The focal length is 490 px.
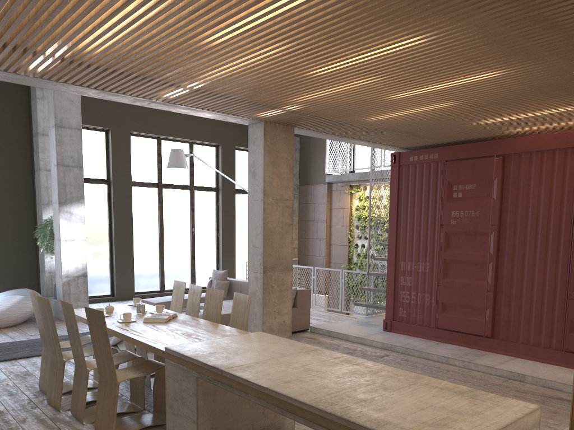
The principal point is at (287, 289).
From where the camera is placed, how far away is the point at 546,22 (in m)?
3.20

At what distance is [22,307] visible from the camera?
922cm

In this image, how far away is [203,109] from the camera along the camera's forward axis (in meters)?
5.68

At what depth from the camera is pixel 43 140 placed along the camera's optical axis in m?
10.3

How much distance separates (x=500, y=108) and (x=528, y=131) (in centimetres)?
154

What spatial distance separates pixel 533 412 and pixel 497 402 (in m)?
0.19

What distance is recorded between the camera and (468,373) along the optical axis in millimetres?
6568

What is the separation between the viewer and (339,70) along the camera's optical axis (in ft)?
13.8

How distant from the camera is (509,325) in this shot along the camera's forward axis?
710 cm

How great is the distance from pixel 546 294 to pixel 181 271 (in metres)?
9.74

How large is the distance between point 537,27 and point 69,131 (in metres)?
8.66

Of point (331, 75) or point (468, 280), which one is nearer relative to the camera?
point (331, 75)

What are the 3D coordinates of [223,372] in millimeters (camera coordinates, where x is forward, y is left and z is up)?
(3430, 444, -584)

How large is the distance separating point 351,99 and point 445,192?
3.08 meters

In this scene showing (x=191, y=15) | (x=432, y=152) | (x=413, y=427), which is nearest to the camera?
(x=413, y=427)

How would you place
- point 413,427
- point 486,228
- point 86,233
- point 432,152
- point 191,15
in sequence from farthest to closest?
point 86,233 > point 432,152 > point 486,228 > point 191,15 > point 413,427

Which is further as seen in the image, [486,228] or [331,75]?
[486,228]

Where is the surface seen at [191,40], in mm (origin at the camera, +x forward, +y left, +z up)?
(3570, 694, 1810)

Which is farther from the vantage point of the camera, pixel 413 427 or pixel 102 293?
pixel 102 293

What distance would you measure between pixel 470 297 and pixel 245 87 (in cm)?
466

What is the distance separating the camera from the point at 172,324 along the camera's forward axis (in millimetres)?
5206

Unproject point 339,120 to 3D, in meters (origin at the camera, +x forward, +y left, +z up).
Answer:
(6.19, -0.66, 2.12)

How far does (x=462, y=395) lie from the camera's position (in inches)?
117
